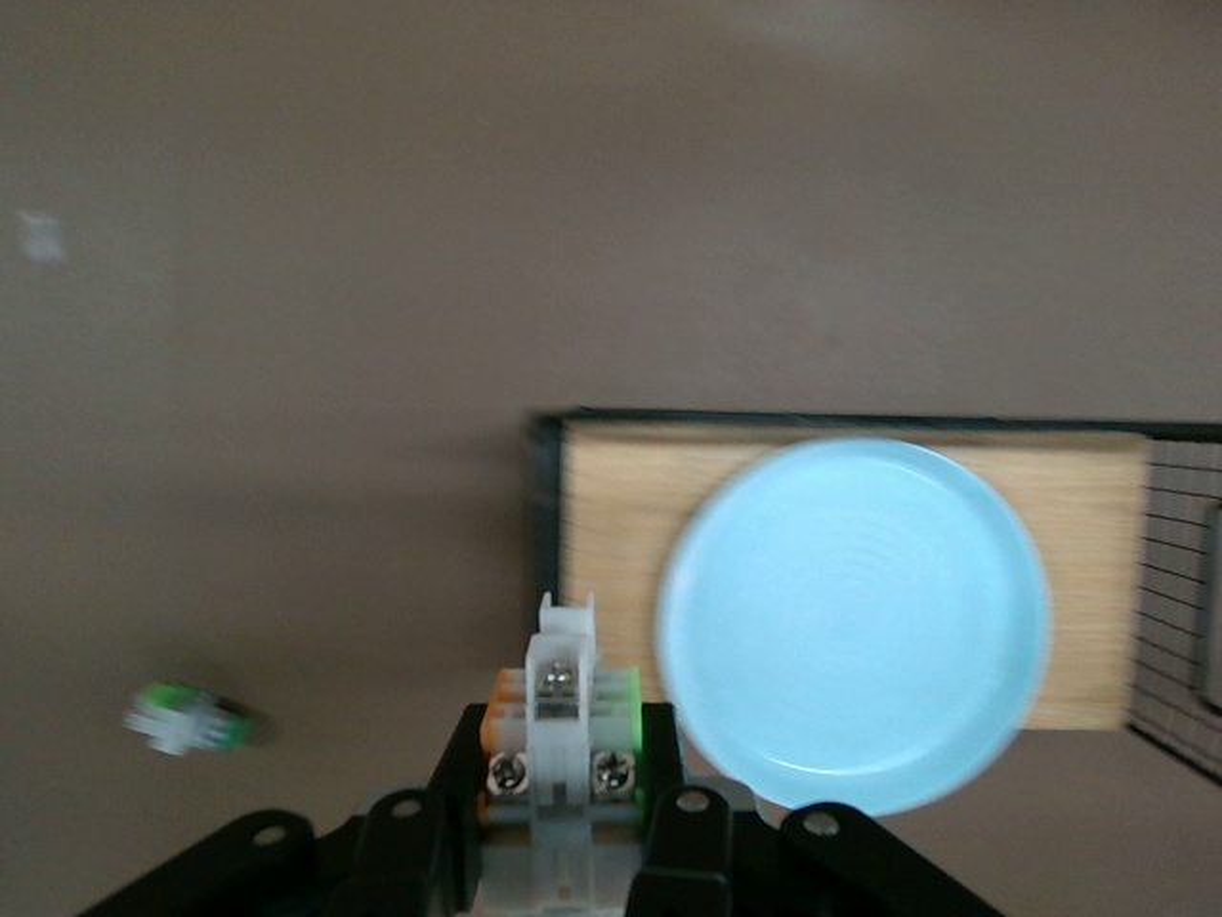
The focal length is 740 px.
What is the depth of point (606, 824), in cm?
13.4
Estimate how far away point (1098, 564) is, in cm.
36.6
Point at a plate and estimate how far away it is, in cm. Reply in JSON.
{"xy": [854, 612], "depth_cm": 36.4}
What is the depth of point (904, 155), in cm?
50.0
